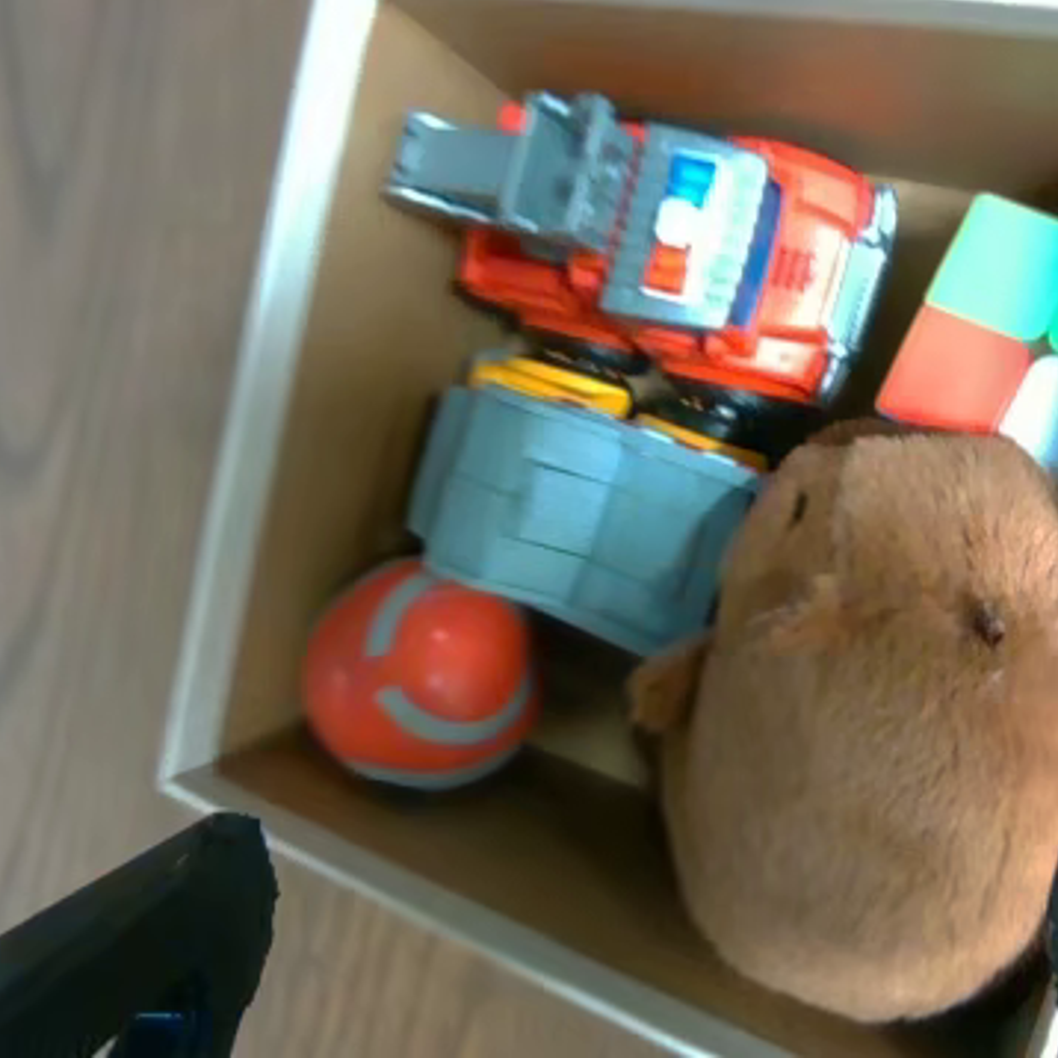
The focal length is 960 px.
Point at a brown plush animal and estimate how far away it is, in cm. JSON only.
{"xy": [902, 719], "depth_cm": 15.2}
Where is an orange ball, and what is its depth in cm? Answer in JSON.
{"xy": [421, 675], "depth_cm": 21.7}
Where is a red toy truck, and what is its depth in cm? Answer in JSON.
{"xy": [672, 246], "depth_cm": 20.0}
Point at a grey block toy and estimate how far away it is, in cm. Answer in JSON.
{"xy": [565, 512], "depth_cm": 21.4}
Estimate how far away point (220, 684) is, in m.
0.224
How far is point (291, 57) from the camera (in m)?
0.333
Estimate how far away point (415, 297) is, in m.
0.247
